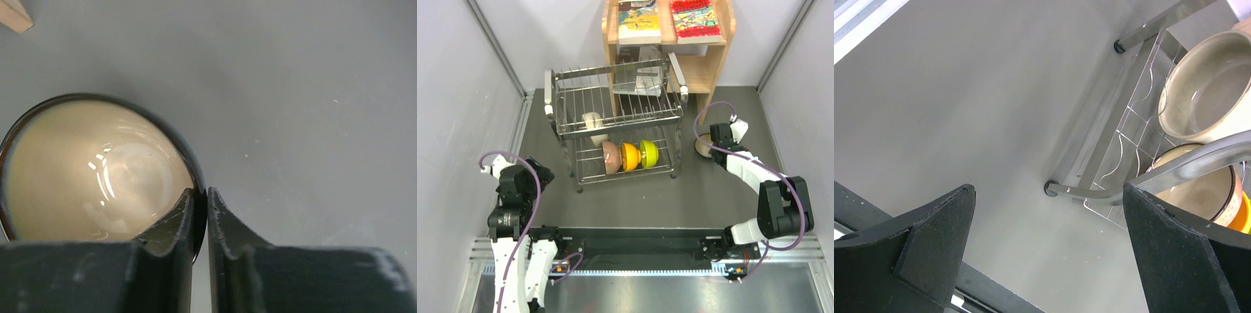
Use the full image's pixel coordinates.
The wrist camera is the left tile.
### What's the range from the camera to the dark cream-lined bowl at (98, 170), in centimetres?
17.0cm

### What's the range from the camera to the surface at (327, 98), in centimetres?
20.9cm

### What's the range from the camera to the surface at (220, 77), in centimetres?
20.8cm

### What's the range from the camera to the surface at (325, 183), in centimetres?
21.0cm

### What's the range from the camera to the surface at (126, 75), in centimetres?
20.8cm

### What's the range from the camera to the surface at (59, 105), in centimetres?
14.1cm

